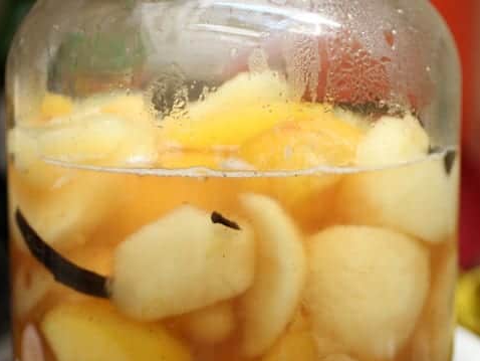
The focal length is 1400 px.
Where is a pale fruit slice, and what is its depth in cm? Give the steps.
Position in the image: (271, 275)
Edge pixels: (261, 353), (275, 202)
Span in pixels = √((275 − 261)² + (353 − 202)²) = 152 px
True span ≈ 4.8 cm
Depth = focal length × true span ÷ span in pixels = 1400 × 4.8 ÷ 152 = 44.2 cm
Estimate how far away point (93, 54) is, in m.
0.470
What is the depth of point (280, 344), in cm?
44.6
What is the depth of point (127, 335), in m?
0.451
